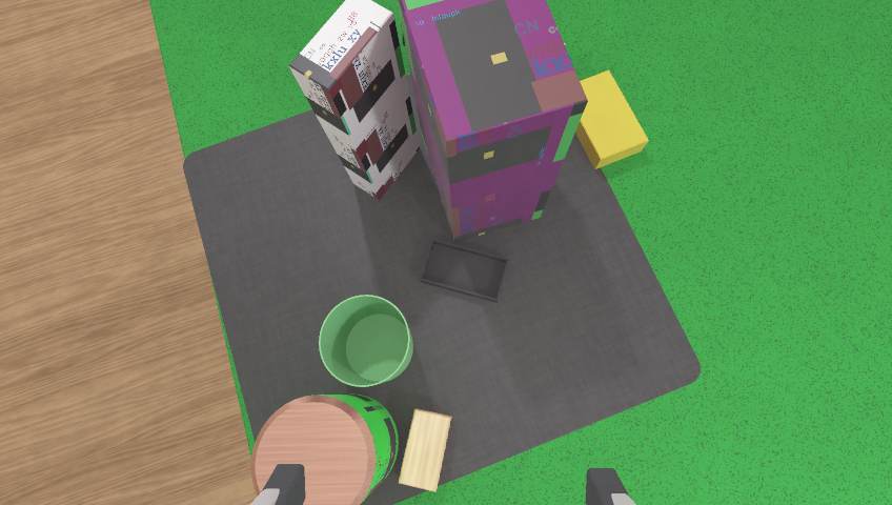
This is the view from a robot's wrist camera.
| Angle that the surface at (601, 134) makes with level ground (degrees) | 0 |
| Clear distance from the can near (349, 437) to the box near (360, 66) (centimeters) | 16.6 |
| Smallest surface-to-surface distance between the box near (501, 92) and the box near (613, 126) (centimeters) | 5.3 |
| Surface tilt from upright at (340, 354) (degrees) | 4 |
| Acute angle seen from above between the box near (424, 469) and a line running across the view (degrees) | 78 |
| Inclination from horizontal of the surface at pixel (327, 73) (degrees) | 0 |
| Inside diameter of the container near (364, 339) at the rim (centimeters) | 6.2 |
